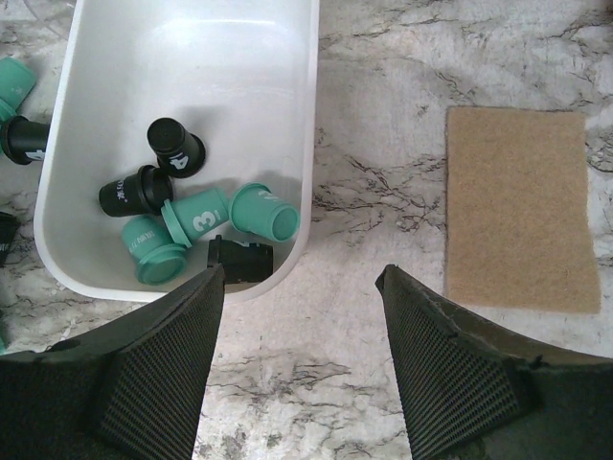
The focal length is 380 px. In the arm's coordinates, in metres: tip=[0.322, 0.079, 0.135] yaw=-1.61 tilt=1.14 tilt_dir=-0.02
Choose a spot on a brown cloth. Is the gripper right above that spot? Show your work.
Brown cloth: pixel (520, 251)
Going straight down, the gripper lands at: (310, 302)
Gap right in the picture: about 0.148 m
Gap up in the picture: about 0.033 m
Picture right, in the arm's axes = (cos(yaw), sin(yaw)) = (cos(-1.61), sin(-1.61)) = (-0.039, -0.999)
Picture up, in the arm's axes = (-sin(yaw), cos(yaw)) = (0.999, -0.039)
Move = gap right * picture right + gap up * picture up = 0.148 * (-0.039, -0.999) + 0.033 * (0.999, -0.039) = (0.027, -0.149) m
Goal = tip + move = (0.322, 0.079) + (0.027, -0.149) = (0.349, -0.070) m
Distance to move = sqrt(0.027^2 + (-0.149)^2) = 0.151 m
Lined up (within 0.02 m)? 0.151 >= 0.02, so no
